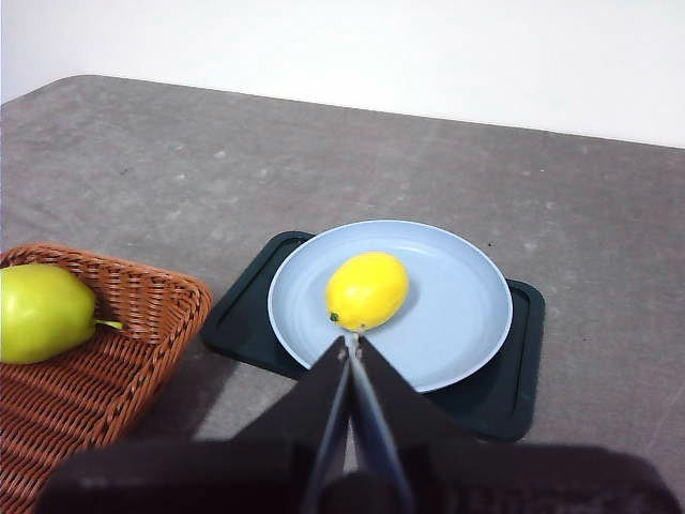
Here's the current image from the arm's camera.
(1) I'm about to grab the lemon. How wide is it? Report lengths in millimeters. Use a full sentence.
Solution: Edge to edge, the lemon spans 71 mm.
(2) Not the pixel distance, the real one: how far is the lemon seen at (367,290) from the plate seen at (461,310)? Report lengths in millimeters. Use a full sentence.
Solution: In the real scene, the lemon and the plate are separated by 92 mm, point to point.
